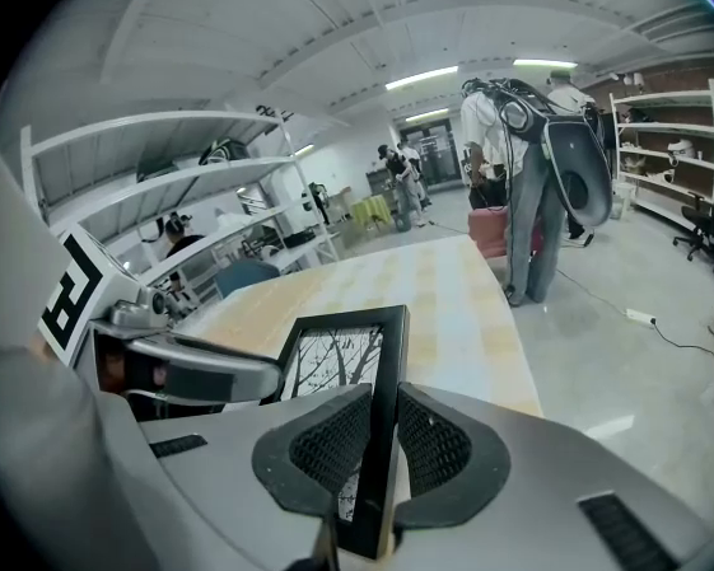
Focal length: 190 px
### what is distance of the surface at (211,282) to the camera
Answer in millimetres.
1766 mm

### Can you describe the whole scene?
In the foreground, gripper jaws with dark textured pads close on a black frame beside a table with a pale yellow and white checked cloth. Behind it is a bright room with a shiny floor, white shelving on both sides and strip lights on the ceiling. Several people are standing around, including one nearby who seems to be carrying equipment on their back.

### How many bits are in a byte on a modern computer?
Eight

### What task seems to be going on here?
Gripping a black picture frame

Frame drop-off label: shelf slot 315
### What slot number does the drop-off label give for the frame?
Slot 315

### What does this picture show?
A gripper holds the edge of a black frame with a picture of bare branches, over a table with a checked cloth in a large room.

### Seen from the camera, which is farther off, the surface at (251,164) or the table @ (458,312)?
the surface at (251,164)

